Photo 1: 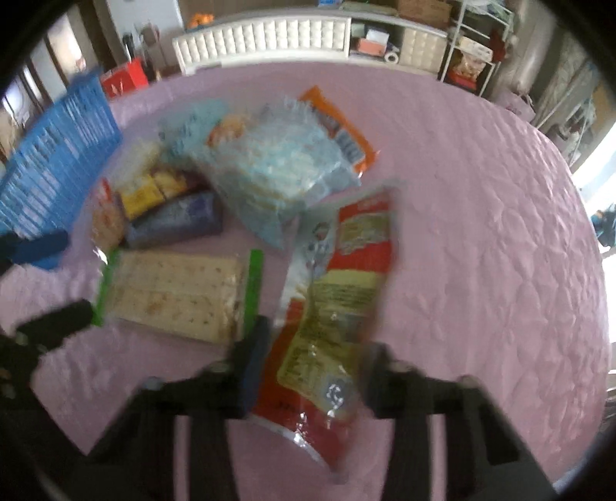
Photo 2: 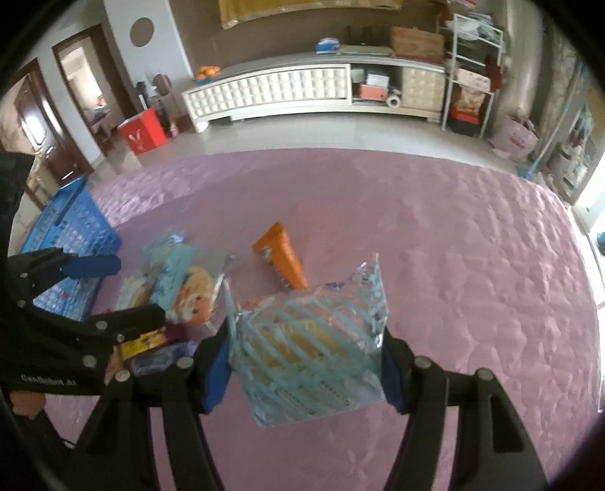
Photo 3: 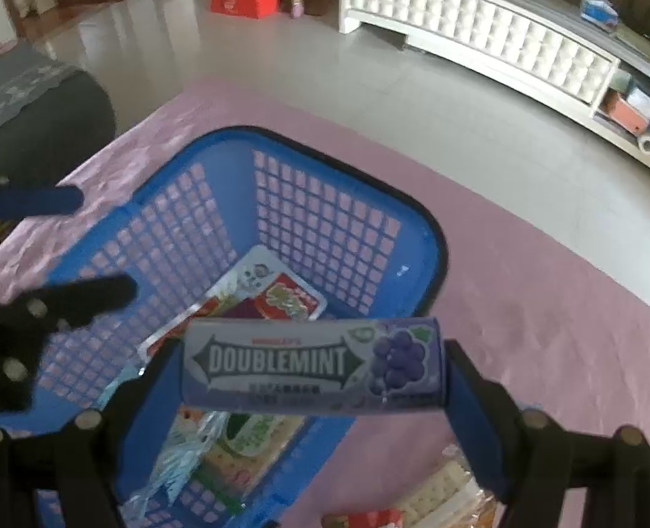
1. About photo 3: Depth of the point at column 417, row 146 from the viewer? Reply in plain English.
Roughly 1100 mm from the viewpoint.
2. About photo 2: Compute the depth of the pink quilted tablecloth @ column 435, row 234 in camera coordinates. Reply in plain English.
It's roughly 220 mm from the lens.
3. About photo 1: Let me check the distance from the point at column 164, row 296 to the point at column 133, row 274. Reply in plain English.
My estimate is 41 mm.
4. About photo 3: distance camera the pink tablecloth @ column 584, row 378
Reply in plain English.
275 mm from the camera.
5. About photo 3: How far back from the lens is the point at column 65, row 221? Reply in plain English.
About 347 mm.
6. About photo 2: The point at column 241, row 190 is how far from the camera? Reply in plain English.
That's 301 mm.
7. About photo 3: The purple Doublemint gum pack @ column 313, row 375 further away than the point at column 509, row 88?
No.
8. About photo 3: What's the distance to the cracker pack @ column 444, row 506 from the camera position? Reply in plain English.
208 mm.
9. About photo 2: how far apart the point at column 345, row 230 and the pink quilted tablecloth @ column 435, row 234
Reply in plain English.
That's roughly 100 mm.
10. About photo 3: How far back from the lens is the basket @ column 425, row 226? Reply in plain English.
The camera is 200 mm from the basket @ column 425, row 226.
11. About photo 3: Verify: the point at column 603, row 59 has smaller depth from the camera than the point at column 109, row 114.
No.
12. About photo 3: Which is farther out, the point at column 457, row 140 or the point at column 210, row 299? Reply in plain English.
The point at column 457, row 140 is the farther one.
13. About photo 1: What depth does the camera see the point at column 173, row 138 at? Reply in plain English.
Roughly 175 mm from the viewpoint.
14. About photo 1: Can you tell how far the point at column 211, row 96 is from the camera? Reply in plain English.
About 260 mm.
